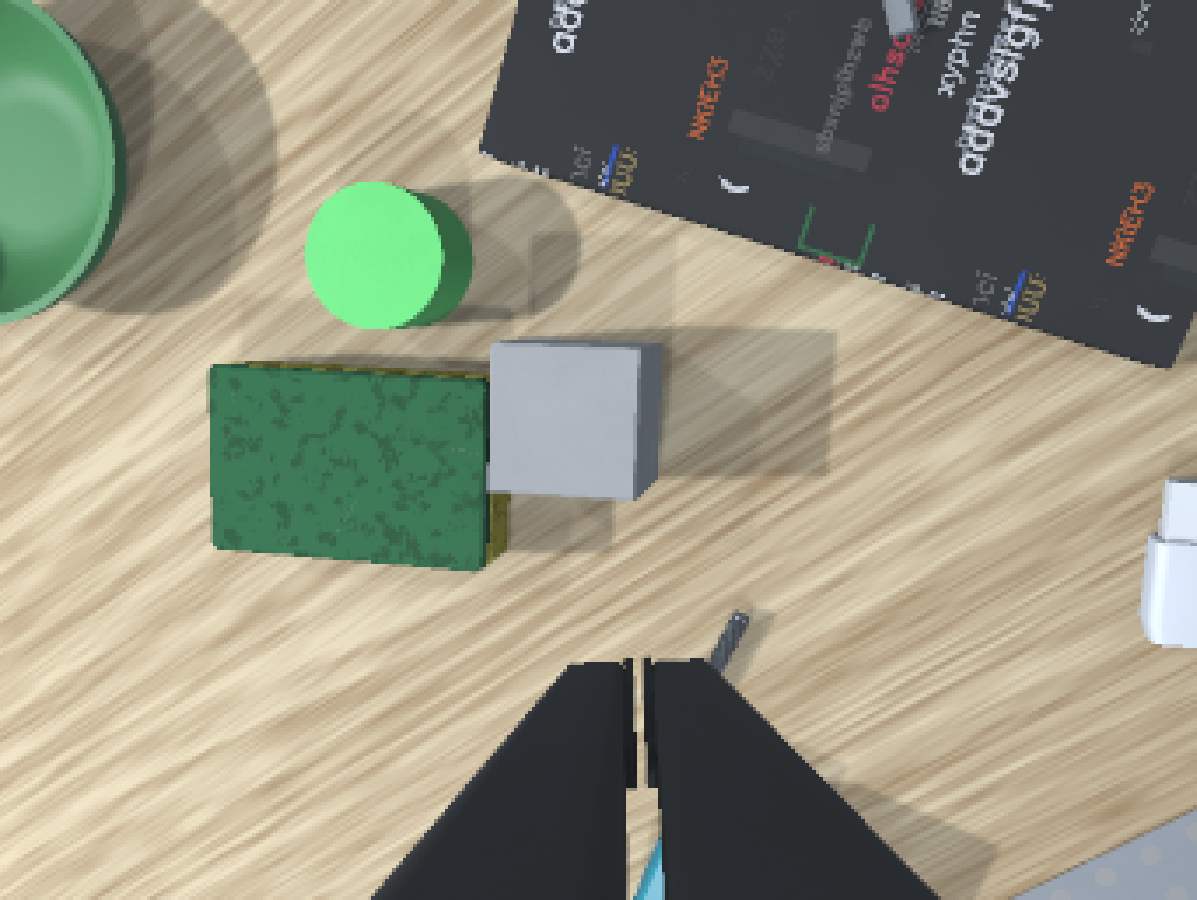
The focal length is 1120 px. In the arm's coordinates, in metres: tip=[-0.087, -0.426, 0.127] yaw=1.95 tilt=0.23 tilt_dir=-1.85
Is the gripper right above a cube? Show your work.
Cube: at (575, 418)
Going straight down, the gripper lands at: (748, 466)
Error right in the picture ≈ -0.043 m
Error up in the picture ≈ 0.018 m
Picture right, in the arm's axes = (cos(yaw), sin(yaw)) = (cos(1.95), sin(1.95)) = (-0.370, 0.929)
Picture up, in the arm's axes = (-sin(yaw), cos(yaw)) = (-0.929, -0.370)
Move = error right × picture right + error up × picture up = -0.043 × (-0.370, 0.929) + 0.018 × (-0.929, -0.370) = (-0.001, -0.047) m
Goal = tip + move = (-0.087, -0.426) + (-0.001, -0.047) = (-0.088, -0.473) m
Length of the move = √((-0.001)² + (-0.047)²) = 0.047 m
Lined up (within 0.02 m)? 0.047 ≥ 0.02, so no
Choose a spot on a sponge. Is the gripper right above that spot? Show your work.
Sponge: at (355, 464)
Going straight down, the gripper lands at: (748, 466)
Error right in the picture ≈ -0.112 m
Error up in the picture ≈ 0.005 m
Picture right, in the arm's axes = (cos(yaw), sin(yaw)) = (cos(1.95), sin(1.95)) = (-0.370, 0.929)
Picture up, in the arm's axes = (-sin(yaw), cos(yaw)) = (-0.929, -0.370)
Move = error right × picture right + error up × picture up = -0.112 × (-0.370, 0.929) + 0.005 × (-0.929, -0.370) = (0.037, -0.106) m
Goal = tip + move = (-0.087, -0.426) + (0.037, -0.106) = (-0.050, -0.532) m
Length of the move = √(0.037² + (-0.106)²) = 0.112 m
Lined up (within 0.02 m)? 0.112 ≥ 0.02, so no
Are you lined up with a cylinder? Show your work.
Cylinder: at (386, 257)
Going straight down, the gripper lands at: (748, 466)
Error right in the picture ≈ -0.098 m
Error up in the picture ≈ 0.064 m
Picture right, in the arm's axes = (cos(yaw), sin(yaw)) = (cos(1.95), sin(1.95)) = (-0.370, 0.929)
Picture up, in the arm's axes = (-sin(yaw), cos(yaw)) = (-0.929, -0.370)
Move = error right × picture right + error up × picture up = -0.098 × (-0.370, 0.929) + 0.064 × (-0.929, -0.370) = (-0.023, -0.115) m
Goal = tip + move = (-0.087, -0.426) + (-0.023, -0.115) = (-0.110, -0.541) m
Length of the move = √((-0.023)² + (-0.115)²) = 0.117 m
Lined up (within 0.02 m)? 0.117 ≥ 0.02, so no
